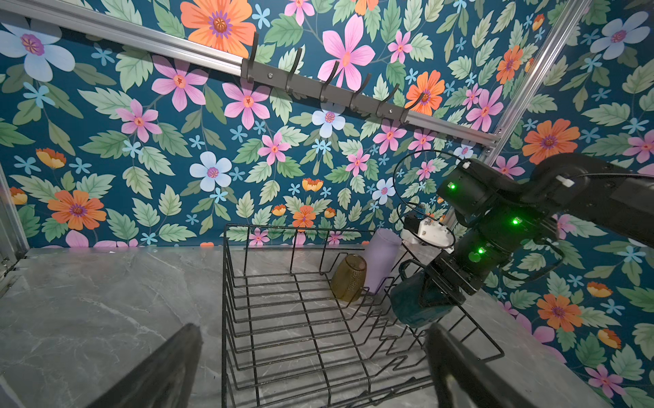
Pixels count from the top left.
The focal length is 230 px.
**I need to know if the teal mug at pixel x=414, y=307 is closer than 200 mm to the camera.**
no

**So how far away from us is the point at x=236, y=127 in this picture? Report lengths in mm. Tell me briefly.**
In camera coordinates, the point at x=236, y=127 has a depth of 495 mm.

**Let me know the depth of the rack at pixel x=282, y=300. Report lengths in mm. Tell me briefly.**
The distance from the camera to the rack at pixel x=282, y=300 is 498 mm.

